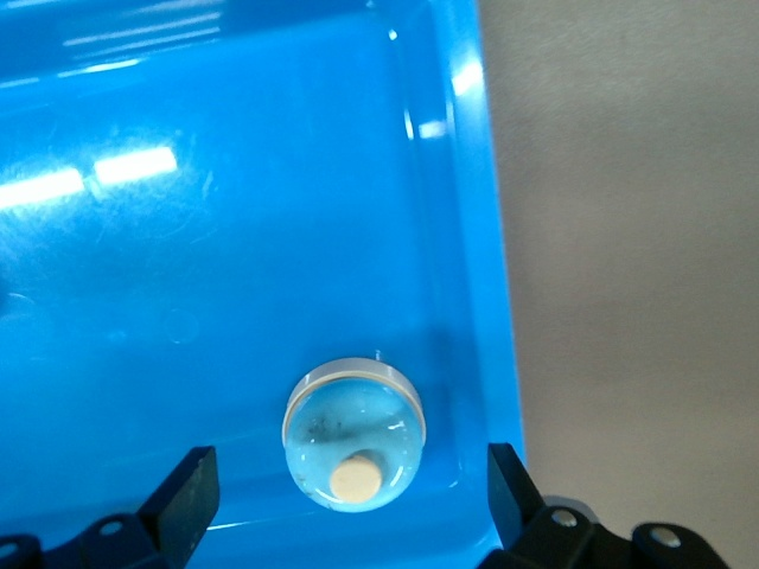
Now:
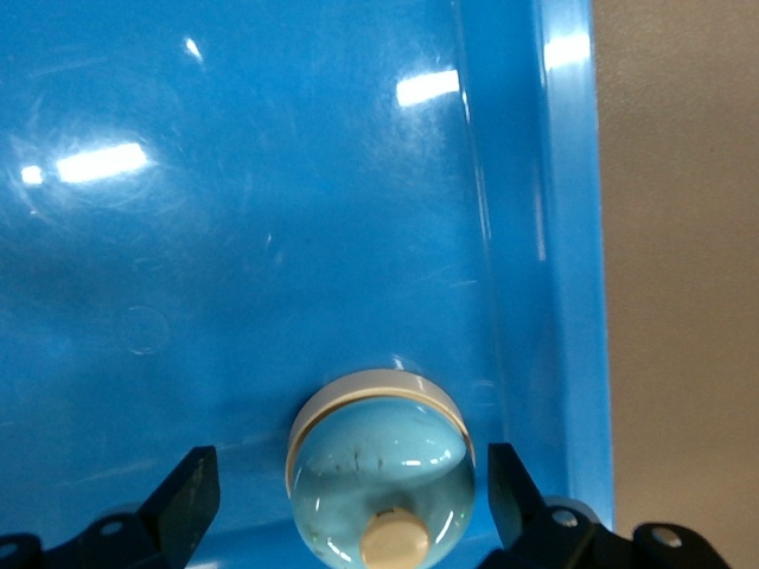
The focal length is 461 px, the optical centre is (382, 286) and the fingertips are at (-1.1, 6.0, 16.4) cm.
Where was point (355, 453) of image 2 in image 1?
[331, 419]
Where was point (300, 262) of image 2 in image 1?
[298, 264]
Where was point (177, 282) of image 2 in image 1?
[206, 283]
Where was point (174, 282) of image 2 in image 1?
[204, 283]
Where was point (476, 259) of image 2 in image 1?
[422, 260]
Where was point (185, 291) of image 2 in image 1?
[212, 290]
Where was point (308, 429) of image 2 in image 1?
[298, 402]
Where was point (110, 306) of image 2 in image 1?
[155, 304]
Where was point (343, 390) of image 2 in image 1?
[323, 373]
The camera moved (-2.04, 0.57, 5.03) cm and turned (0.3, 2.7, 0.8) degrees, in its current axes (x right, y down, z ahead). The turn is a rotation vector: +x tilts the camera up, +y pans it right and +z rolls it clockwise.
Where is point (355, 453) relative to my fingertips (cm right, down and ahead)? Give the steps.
In image 1: (331, 419)
Lens distortion: small
Without the rotation = (331, 419) rotated by (-0.3, -2.7, -0.8) degrees = (311, 423)
Parallax in x = 311 - 355 = -44 px
Pixels from centre = 311 - 382 = -71 px
Depth = (focal length × move right - pixels from centre × move ahead) / parallax = (461 × (-2.04) - (-71) × 5.03) / (-44) = (-940.44 - (-357.13)) / (-44) = -583.31 / (-44) = 13.3 cm
Right of the camera = (x - centre x) × depth / focal length = (355 - 382) × 13.3 / 461 = -0.8 cm
Down from the camera = (y - centre y) × depth / focal length = (453 - 286) × 13.3 / 461 = 4.8 cm
From the fingertips = (right, down, depth) - fingertips = (-0.8, 4.8, 13.3) - (-1.1, 6.0, 16.4) = (0.3, -1.2, -3.1) cm
Is that point where the fingertips would close? maybe
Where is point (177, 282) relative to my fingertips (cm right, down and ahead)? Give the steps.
In image 1: (206, 283)
Lens distortion: small
Without the rotation = (206, 283) rotated by (-0.3, -2.7, -0.8) degrees = (181, 288)
Parallax in y = 288 - 282 = 6 px, too small to triangulate
Estimated depth ≈ 14.4 cm
Right of the camera = (x - centre x) × depth / focal length = (177 - 382) × 14.4 / 461 = -6.4 cm
Down from the camera = (y - centre y) × depth / focal length = (282 - 286) × 14.4 / 461 = -0.1 cm
From the fingertips = (right, down, depth) - fingertips = (-6.4, -0.1, 14.4) - (-1.1, 6.0, 16.4) = (-5.3, -6.1, -2.0) cm
Is that point where the fingertips would close? no
